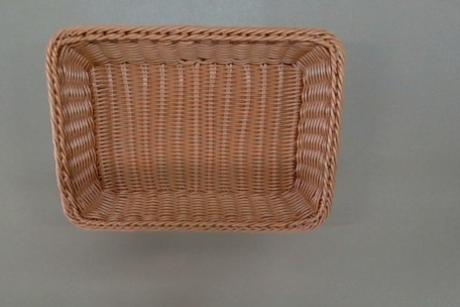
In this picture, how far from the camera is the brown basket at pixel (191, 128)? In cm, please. 52.3
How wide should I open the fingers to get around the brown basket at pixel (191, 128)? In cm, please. 24.1
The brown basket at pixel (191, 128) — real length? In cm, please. 34.1
